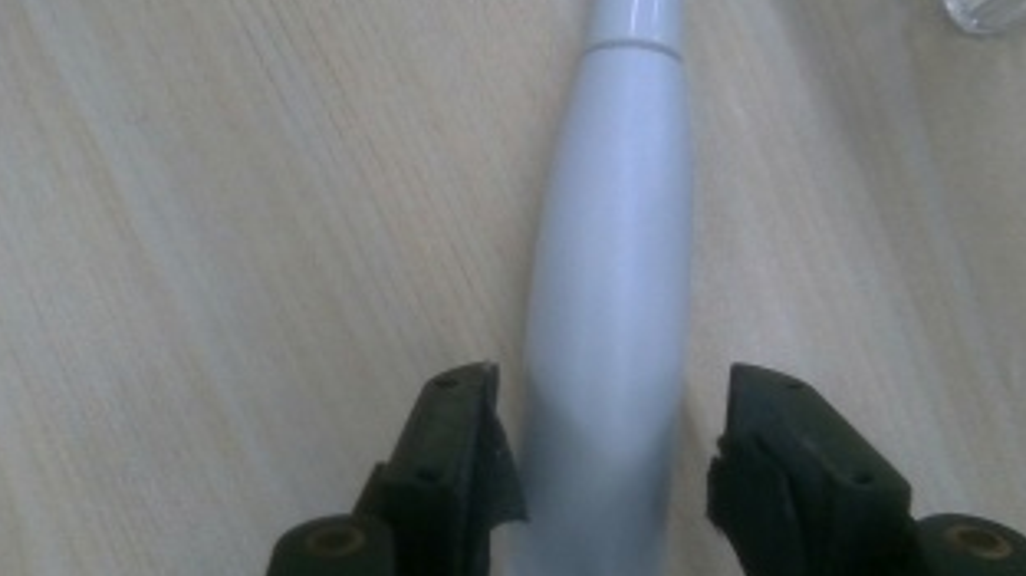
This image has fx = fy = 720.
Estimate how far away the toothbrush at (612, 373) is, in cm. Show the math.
Physical size ≈ 2.0 cm
Edges: (527, 366), (681, 380)
Apparent size = sqrt((681 - 527)^2 + (380 - 366)^2) = 155 px
Depth = focal length * physical size / apparent size = 720 * 2.0 / 155 = 9.3 cm
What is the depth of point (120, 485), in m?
0.123
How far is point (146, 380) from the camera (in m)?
0.122
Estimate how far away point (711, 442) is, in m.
0.125
